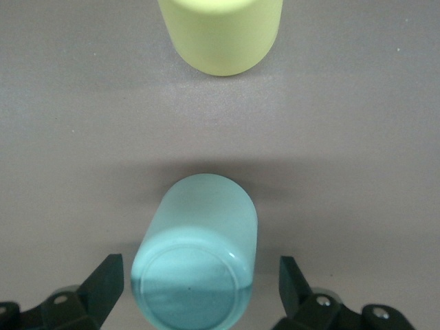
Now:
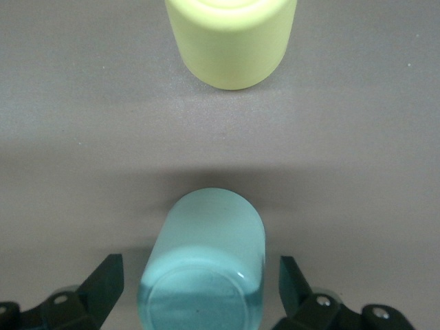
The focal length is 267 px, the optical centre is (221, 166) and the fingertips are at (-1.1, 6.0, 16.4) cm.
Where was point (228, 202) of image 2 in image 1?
[221, 186]
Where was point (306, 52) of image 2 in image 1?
[296, 37]
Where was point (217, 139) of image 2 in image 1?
[209, 126]
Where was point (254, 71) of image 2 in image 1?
[245, 56]
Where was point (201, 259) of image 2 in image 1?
[193, 238]
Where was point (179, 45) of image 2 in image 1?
[170, 30]
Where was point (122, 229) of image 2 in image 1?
[117, 218]
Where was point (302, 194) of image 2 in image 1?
[295, 182]
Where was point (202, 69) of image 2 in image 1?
[193, 54]
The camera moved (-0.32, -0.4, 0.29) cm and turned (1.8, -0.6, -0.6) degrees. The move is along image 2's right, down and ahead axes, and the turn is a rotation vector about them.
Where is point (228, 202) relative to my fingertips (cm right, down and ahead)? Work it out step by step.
Same point in image 1: (221, 186)
Lens distortion: small
With the camera's turn undone = (221, 186) rotated by (-1.8, 0.6, 0.6) degrees = (224, 194)
Shift in y = 194 - 202 = -8 px, too small to triangulate
Estimated depth ≈ 17.2 cm
Right of the camera = (x - centre x) · depth / focal length = (228 - 221) · 17.2 / 267 = 0.5 cm
Down from the camera = (y - centre y) · depth / focal length = (202 - 166) · 17.2 / 267 = 2.3 cm
From the fingertips = (right, down, depth) - fingertips = (0.5, 2.3, 17.2) - (-1.1, 6.0, 16.4) = (1.6, -3.7, 0.8) cm
Between the fingers? no
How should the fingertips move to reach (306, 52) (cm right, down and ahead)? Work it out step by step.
Same point in image 1: (296, 37)
Lens distortion: small
With the camera's turn undone = (296, 37) rotated by (-1.8, 0.6, 0.6) degrees = (299, 48)
Shift in x = 299 - 306 = -7 px, too small to triangulate
Estimated depth ≈ 17.9 cm
Right of the camera = (x - centre x) · depth / focal length = (306 - 221) · 17.9 / 267 = 5.7 cm
Down from the camera = (y - centre y) · depth / focal length = (52 - 166) · 17.9 / 267 = -7.6 cm
From the fingertips = (right, down, depth) - fingertips = (5.7, -7.6, 17.9) - (-1.1, 6.0, 16.4) = (6.8, -13.6, 1.5) cm
Between the fingers? no
